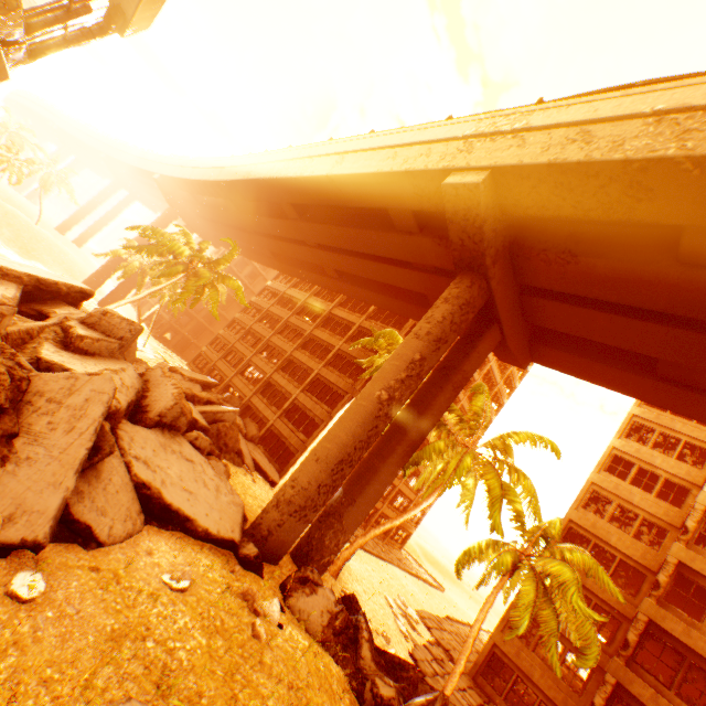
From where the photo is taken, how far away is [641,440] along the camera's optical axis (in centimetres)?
2778

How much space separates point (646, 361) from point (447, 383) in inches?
336

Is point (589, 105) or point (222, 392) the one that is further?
point (222, 392)

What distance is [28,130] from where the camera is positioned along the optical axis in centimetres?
5038

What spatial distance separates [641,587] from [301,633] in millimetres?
21843

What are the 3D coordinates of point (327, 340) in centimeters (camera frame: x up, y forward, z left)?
(124, 3453, 254)

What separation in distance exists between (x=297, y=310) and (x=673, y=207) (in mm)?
34546

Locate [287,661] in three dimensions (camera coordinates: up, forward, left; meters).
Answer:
(-6.64, 7.60, 1.41)

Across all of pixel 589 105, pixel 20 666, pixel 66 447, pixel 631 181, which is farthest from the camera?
pixel 589 105

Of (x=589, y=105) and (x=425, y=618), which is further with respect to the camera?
(x=425, y=618)

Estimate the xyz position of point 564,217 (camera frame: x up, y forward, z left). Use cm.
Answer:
(449, 1173, -702)

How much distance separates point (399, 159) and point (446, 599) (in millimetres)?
45689

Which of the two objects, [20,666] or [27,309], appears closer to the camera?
[20,666]

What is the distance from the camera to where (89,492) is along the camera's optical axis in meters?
7.31

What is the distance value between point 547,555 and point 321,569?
27.9 feet

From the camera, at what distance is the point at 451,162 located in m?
13.4

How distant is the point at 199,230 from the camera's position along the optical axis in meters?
49.2

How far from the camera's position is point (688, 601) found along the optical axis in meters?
21.2

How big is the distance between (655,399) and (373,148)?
1740 cm

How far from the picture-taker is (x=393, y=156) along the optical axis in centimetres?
1611

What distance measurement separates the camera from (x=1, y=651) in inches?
177

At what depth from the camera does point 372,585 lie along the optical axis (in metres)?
21.0

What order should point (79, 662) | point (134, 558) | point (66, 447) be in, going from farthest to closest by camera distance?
1. point (134, 558)
2. point (66, 447)
3. point (79, 662)
